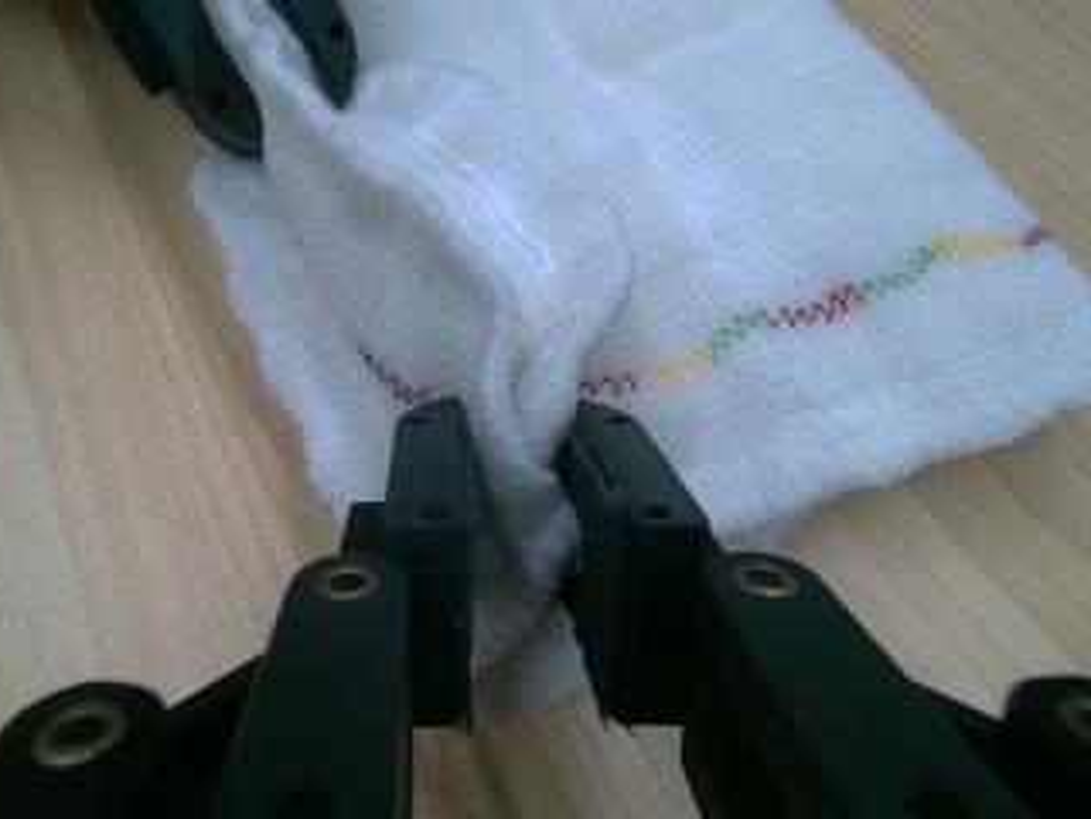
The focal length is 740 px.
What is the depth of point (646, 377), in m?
0.102
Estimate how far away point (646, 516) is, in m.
0.072
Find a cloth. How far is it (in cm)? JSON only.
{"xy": [465, 261], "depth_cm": 9.1}
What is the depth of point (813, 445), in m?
0.099
